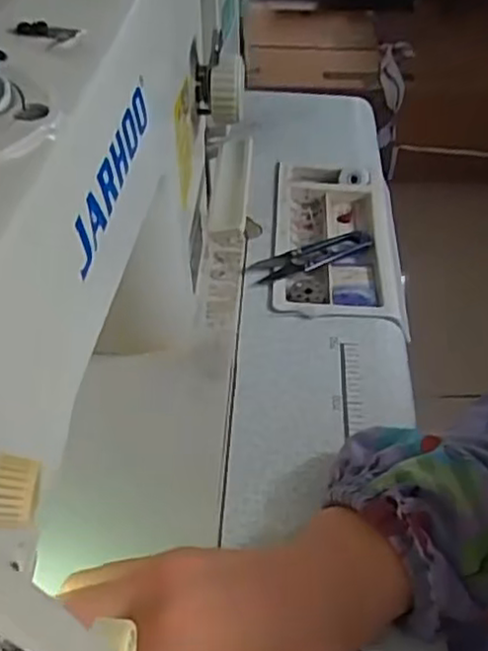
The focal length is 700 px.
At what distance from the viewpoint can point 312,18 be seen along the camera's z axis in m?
1.991

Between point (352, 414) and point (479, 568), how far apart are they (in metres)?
0.133

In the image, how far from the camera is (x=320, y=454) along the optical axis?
15.82 inches

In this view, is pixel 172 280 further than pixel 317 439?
Yes

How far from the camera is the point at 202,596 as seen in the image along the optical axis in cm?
27.9

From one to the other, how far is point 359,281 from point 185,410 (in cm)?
17.2

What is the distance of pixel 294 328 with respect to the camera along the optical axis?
47.4cm

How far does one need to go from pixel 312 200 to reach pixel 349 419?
9.22 inches

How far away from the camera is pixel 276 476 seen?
39.2 centimetres

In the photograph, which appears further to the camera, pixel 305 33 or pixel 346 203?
pixel 305 33

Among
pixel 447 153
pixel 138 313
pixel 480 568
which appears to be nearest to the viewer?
pixel 480 568

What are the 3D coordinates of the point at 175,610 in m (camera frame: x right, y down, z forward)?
(-0.027, 0.111, 0.273)

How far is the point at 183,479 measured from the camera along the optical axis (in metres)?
0.420

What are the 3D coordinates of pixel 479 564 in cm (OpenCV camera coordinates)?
(10.8, 10.9, 31.2)

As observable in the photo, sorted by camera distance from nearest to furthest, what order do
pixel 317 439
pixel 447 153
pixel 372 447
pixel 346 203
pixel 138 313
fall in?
pixel 372 447 → pixel 317 439 → pixel 138 313 → pixel 346 203 → pixel 447 153

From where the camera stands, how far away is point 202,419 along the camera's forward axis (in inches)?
17.02

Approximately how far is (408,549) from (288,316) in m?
0.210

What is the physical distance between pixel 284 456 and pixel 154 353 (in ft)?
0.362

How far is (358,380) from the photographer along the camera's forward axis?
0.445 m

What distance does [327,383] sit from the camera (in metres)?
0.440

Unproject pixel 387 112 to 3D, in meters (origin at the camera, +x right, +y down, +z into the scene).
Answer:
(0.359, -0.531, 1.747)

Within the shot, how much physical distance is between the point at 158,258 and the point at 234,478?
0.159 meters

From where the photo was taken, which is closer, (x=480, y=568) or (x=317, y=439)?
(x=480, y=568)
